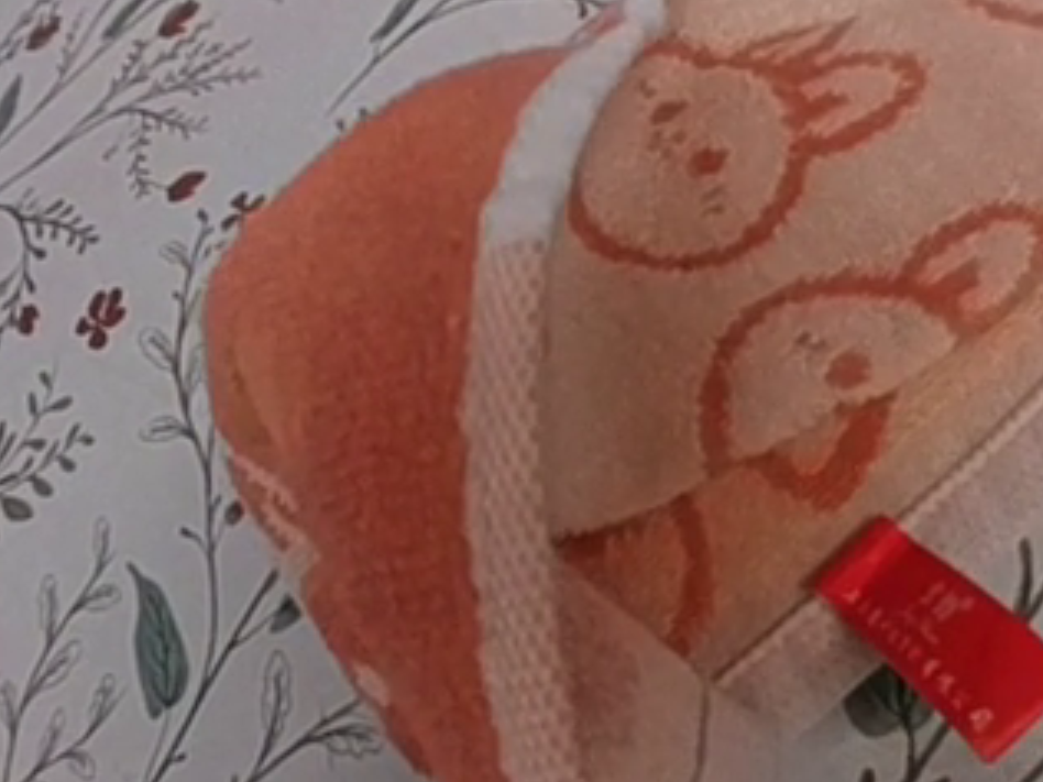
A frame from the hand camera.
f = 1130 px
Input: The towel at (684,292) is fixed in place; which horizontal direction should the small red label be shifted to reach it?
Output: Left
Input: Going by the picture alone, is the towel at (684,292) up or down from the small red label? One word.
Output: Up
Input: if the fingers only open to 2 inches, is the small red label narrow enough for them? (Y/N)
Output: Y
